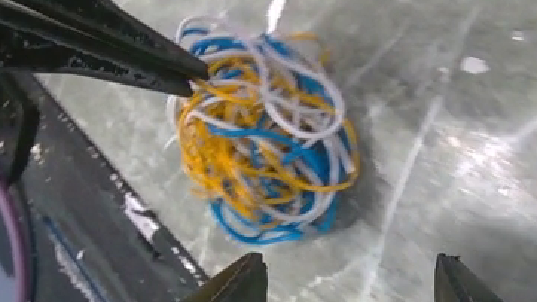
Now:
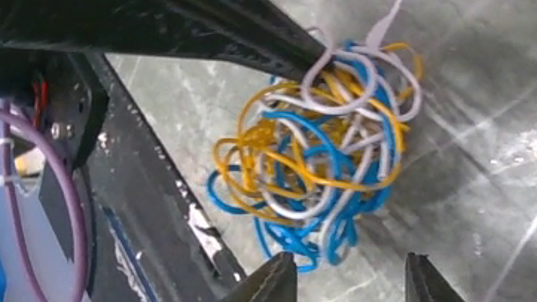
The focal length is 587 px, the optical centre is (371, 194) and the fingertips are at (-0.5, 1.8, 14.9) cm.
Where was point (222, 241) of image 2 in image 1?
[158, 221]
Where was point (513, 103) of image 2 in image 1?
[392, 41]
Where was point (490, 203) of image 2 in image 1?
[383, 128]
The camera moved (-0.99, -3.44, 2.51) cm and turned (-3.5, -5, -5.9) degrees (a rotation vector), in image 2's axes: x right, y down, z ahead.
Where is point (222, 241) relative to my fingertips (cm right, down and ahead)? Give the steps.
In image 1: (158, 221)
Lens distortion: small
With the camera's turn undone = (158, 221) rotated by (3.5, 5, 5.9) degrees = (214, 166)
Parallax in y = 166 - 241 = -75 px
Pixels from centre = 166 - 194 = -28 px
Depth = (focal length · move down - pixels from centre · move ahead) / parallax = (587 · (-3.44) - (-28) · 2.51) / (-75) = (-2019.28 - (-70.28)) / (-75) = -1949 / (-75) = 26.0 cm
Right of the camera = (x - centre x) · depth / focal length = (222 - 371) · 26.0 / 587 = -6.6 cm
Down from the camera = (y - centre y) · depth / focal length = (241 - 194) · 26.0 / 587 = 2.1 cm
From the fingertips = (right, down, depth) - fingertips = (-6.6, 2.1, 26.0) - (-0.5, 1.8, 14.9) = (-6.1, 0.3, 11.1) cm
Between the fingers? no
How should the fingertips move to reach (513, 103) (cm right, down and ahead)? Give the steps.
In image 1: (392, 41)
Lens distortion: small
With the camera's turn undone = (392, 41) rotated by (3.5, 5, 5.9) degrees = (462, 6)
Parallax in y = 6 - 103 = -97 px
Pixels from centre = 6 - 194 = -188 px
Depth = (focal length · move down - pixels from centre · move ahead) / parallax = (587 · (-3.44) - (-188) · 2.51) / (-97) = (-2019.28 - (-471.88)) / (-97) = -1547.4 / (-97) = 16.0 cm
Right of the camera = (x - centre x) · depth / focal length = (513 - 371) · 16.0 / 587 = 3.9 cm
Down from the camera = (y - centre y) · depth / focal length = (103 - 194) · 16.0 / 587 = -2.5 cm
From the fingertips = (right, down, depth) - fingertips = (3.9, -2.5, 16.0) - (-0.5, 1.8, 14.9) = (4.4, -4.3, 1.1) cm
Between the fingers? no
